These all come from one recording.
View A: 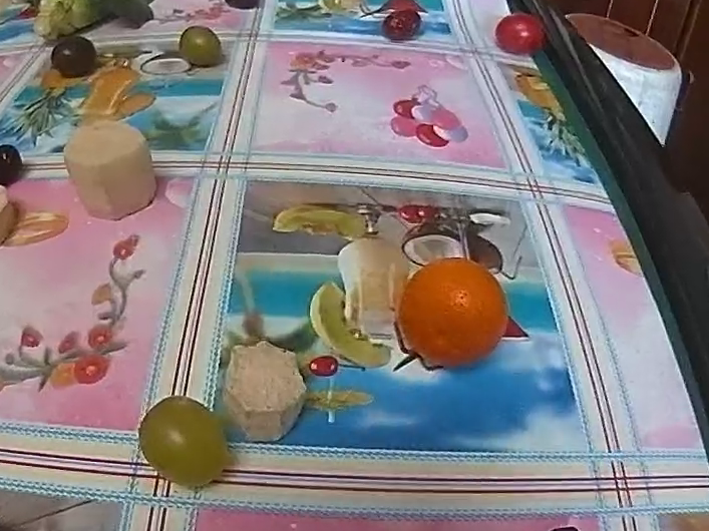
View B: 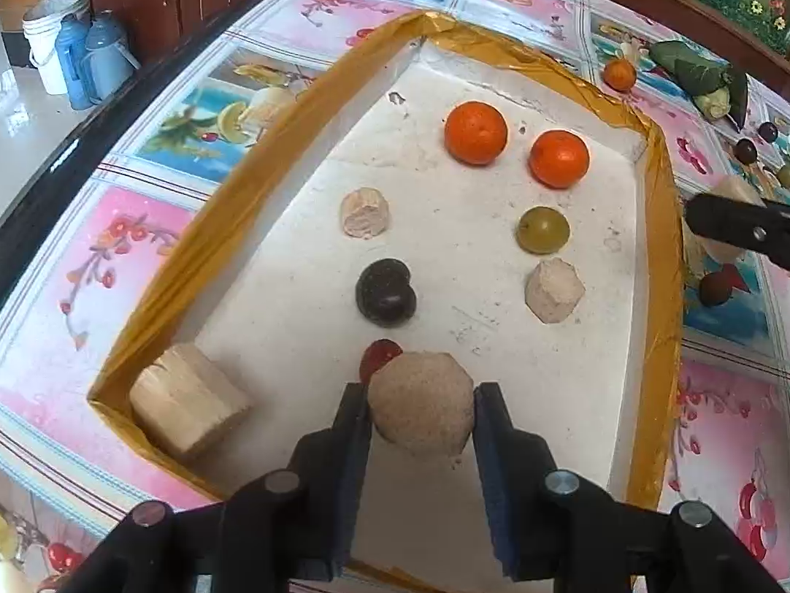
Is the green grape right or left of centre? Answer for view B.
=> right
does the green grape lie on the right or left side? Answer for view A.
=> left
